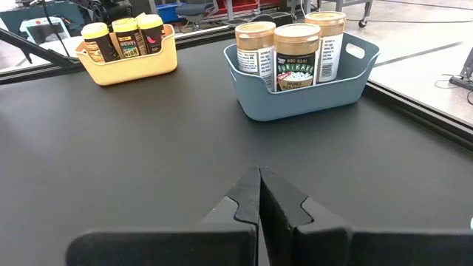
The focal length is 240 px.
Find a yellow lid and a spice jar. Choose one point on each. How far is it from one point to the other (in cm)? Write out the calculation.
Yellow lid: pixel (94, 30), depth ~ 46.4 cm
Spice jar: pixel (296, 36), depth ~ 28.5 cm
Gap across the image ~ 36.2 cm
Depth gap = 46.4 - 28.5 = 17.9 cm
Distance = sqrt(gap across the image**2 + depth gap**2) = sqrt(36.2**2 + 17.9**2) = 40.4 cm
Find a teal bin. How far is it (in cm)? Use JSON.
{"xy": [267, 106], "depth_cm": 31.9}
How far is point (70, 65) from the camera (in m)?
0.595
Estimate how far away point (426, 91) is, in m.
2.003
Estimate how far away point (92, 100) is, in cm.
46.2
